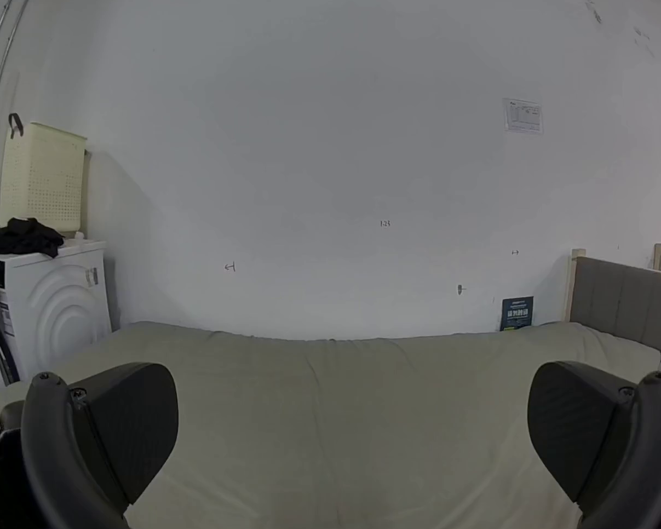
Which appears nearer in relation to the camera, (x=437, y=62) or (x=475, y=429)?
(x=475, y=429)

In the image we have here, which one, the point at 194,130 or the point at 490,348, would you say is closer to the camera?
the point at 490,348

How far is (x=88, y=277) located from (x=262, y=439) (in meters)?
1.024

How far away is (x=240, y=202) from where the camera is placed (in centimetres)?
125.2

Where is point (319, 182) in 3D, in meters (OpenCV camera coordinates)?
(-0.047, -0.330, 1.231)

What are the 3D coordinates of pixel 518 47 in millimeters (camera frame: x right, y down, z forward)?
(936, -1054, 1089)

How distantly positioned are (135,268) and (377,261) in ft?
3.702

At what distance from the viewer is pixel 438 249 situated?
4.147ft

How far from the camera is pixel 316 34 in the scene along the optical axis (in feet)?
3.671

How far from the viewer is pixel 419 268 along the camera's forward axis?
1277 millimetres

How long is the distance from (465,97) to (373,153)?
508 millimetres

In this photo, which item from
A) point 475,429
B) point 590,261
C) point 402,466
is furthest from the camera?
point 590,261

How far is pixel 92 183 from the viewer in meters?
1.261

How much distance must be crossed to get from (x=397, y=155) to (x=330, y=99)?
1.215 feet

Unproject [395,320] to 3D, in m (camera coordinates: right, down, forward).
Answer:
(0.275, 0.246, 1.313)

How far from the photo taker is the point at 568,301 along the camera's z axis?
1.221 metres

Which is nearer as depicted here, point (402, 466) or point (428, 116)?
point (402, 466)

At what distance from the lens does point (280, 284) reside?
4.267ft

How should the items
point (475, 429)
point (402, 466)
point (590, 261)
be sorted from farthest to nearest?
point (590, 261), point (475, 429), point (402, 466)

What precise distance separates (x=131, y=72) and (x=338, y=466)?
1.790 meters

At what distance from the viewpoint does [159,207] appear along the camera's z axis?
1.267 metres

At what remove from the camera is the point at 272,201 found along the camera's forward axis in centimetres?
124.8

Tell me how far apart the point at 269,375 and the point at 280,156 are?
840mm
